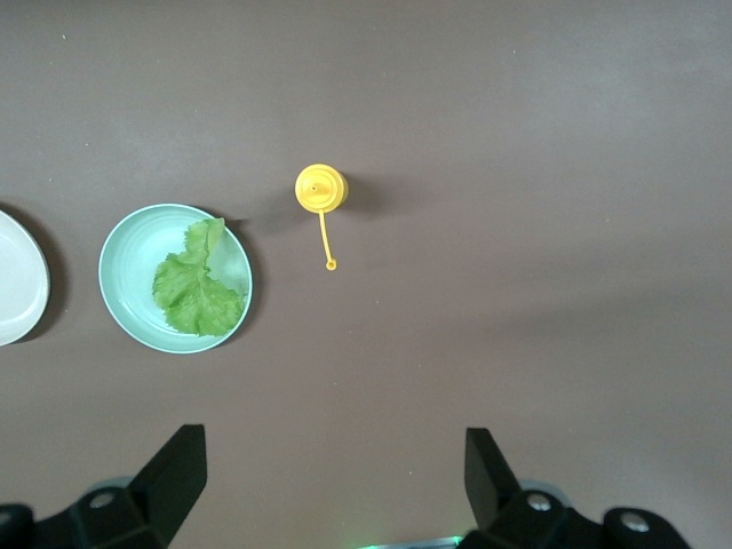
Does the spot at pixel (63, 485) lie farther from the camera than the spot at pixel (585, 165)? Write 1 for yes and 0 for no.
1
Does the spot at pixel (566, 122) appear closer to the camera than the spot at pixel (585, 511) in this picture? Write 1 for yes and 0 for no.
1
If I'm looking through this camera, how far away is the spot at pixel (231, 42)? Answer in centimetres.
Approx. 53.5 cm
Guess how far the spot at pixel (256, 372) is from the lens. Answer in centimetres.
Approx. 62.2 cm
